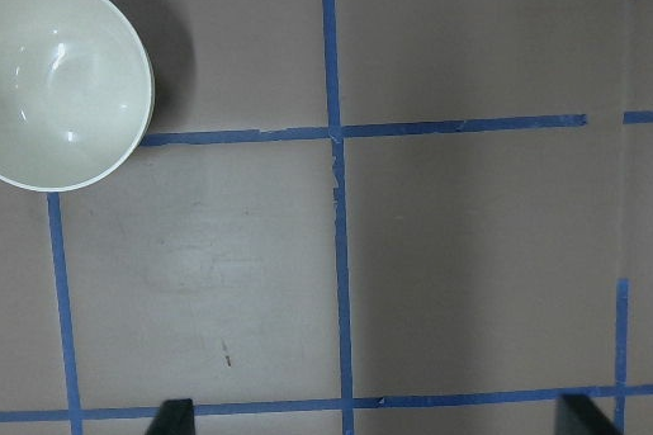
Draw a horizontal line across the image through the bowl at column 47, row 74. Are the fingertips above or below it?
below

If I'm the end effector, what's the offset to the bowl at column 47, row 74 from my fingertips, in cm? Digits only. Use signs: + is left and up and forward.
[23.9, 12.1, 32.8]

